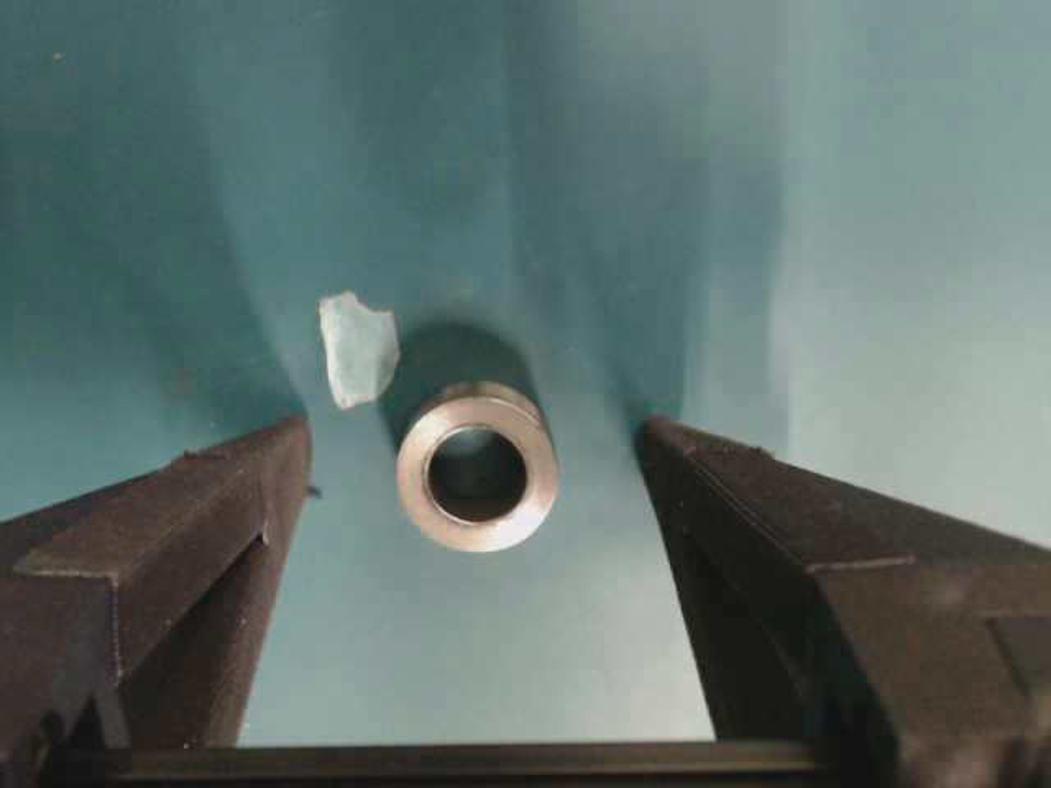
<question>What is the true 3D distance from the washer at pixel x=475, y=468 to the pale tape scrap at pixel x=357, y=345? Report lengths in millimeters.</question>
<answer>28 millimeters</answer>
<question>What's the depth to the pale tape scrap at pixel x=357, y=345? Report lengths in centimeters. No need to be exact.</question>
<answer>17 centimeters</answer>
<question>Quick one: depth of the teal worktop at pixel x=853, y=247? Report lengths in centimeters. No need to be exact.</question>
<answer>17 centimeters</answer>
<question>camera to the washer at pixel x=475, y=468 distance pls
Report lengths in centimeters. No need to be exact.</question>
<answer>17 centimeters</answer>
